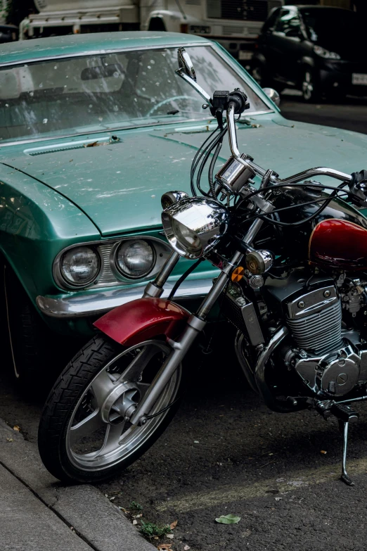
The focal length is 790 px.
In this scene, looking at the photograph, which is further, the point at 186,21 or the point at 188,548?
the point at 186,21

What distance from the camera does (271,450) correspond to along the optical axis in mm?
3625

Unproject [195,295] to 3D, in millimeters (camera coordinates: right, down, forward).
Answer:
(58, 92, 3689)

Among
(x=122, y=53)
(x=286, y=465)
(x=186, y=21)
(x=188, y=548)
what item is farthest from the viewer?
(x=186, y=21)

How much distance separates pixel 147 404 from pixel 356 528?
3.06ft

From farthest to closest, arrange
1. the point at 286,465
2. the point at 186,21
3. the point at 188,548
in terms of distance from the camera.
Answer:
the point at 186,21, the point at 286,465, the point at 188,548

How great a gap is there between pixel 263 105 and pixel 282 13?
39.9 feet

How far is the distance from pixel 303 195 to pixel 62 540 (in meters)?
1.62

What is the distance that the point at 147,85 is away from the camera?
520 cm

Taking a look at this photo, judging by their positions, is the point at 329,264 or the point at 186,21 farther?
the point at 186,21

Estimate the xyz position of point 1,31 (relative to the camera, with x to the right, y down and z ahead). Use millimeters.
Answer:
(-2161, -2901, 9367)

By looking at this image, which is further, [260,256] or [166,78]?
[166,78]

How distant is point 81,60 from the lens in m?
5.14

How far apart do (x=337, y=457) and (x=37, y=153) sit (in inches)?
94.0

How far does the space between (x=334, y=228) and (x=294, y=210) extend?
181mm

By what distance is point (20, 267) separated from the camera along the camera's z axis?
375 cm

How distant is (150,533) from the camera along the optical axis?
9.61 feet

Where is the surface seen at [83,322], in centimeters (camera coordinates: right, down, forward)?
(-46, 21, 358)

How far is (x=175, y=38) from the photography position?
554cm

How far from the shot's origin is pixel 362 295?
337 cm

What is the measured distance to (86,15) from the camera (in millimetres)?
16406

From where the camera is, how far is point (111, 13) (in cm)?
1574

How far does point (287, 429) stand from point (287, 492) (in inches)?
23.3
